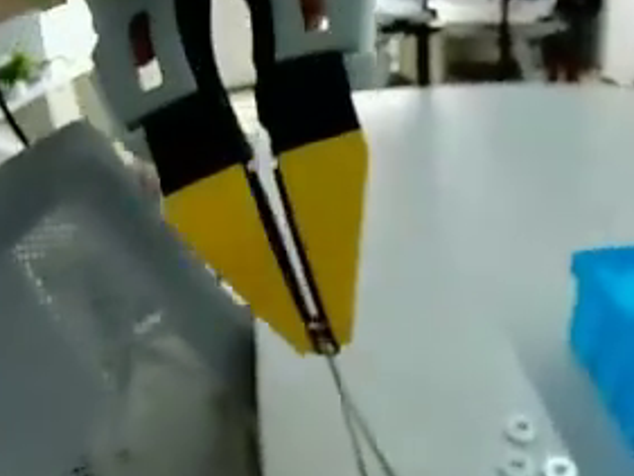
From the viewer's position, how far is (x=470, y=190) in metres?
0.403

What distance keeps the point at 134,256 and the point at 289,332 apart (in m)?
0.166

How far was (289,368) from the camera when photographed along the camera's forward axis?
0.815 feet

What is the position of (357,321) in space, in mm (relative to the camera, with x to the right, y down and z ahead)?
(23, 48, 274)

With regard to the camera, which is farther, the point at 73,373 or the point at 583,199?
the point at 583,199

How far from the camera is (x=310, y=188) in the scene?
0.106m

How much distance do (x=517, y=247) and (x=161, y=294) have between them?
0.238 meters

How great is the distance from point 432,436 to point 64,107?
337.5cm

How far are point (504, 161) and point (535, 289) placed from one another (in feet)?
0.713

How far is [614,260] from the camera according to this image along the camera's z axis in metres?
0.213

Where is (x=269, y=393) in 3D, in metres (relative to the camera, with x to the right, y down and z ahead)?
(-0.026, 0.077, 0.235)

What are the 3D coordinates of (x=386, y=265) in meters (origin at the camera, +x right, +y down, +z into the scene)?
(0.047, 0.018, 0.319)

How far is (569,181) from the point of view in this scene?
0.400 m

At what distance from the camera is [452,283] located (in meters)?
0.292

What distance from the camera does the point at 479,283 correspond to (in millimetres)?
288

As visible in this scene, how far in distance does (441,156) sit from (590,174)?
152 millimetres

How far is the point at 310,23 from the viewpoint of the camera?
114 mm

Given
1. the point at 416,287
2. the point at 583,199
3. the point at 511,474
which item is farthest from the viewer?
the point at 583,199

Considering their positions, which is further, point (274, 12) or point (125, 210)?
point (125, 210)

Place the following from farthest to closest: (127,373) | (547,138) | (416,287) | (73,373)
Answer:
(547,138)
(416,287)
(127,373)
(73,373)

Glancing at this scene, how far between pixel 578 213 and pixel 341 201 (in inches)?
12.52

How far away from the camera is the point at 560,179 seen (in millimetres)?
406

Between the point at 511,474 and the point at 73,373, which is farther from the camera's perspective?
the point at 73,373
